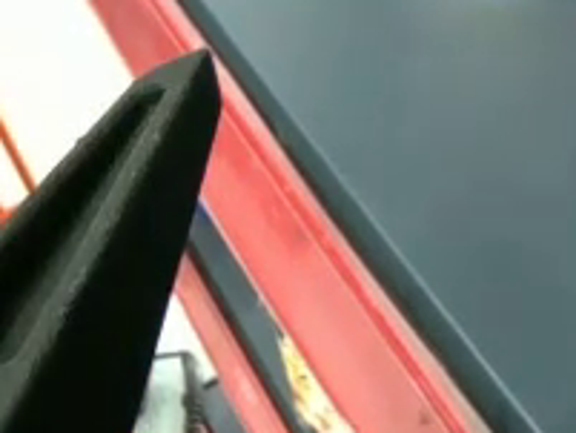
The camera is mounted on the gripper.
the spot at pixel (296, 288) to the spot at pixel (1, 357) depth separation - 21.4 centimeters
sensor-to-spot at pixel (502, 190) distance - 27.8 centimeters
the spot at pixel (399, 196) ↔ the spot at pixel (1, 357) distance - 20.0 centimeters
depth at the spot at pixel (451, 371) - 24.9 centimeters
